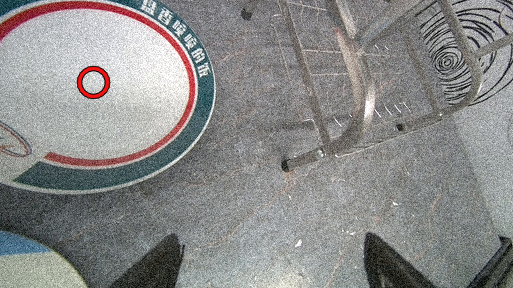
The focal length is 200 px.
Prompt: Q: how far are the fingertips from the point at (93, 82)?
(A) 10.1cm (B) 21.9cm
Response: (B) 21.9cm

